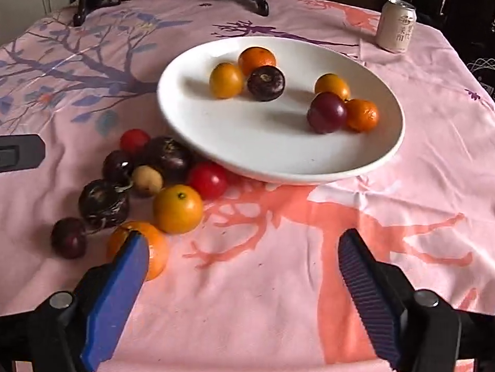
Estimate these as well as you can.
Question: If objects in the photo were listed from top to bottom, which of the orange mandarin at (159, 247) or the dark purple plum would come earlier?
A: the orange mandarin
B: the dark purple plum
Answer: B

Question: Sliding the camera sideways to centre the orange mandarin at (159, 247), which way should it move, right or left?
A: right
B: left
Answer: B

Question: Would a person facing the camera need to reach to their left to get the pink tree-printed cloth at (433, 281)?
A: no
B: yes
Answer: B

